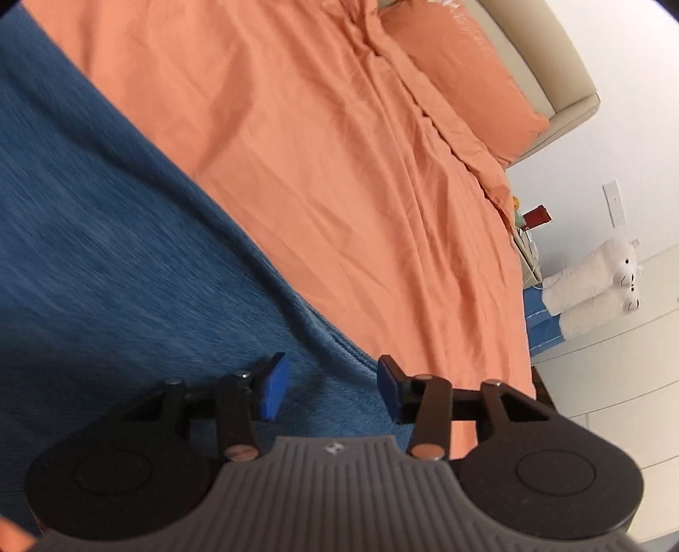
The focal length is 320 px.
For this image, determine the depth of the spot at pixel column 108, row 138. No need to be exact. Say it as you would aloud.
One hundred twenty-five millimetres
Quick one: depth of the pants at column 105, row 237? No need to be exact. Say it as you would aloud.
One hundred twenty-one millimetres
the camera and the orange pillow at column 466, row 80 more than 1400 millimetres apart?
No
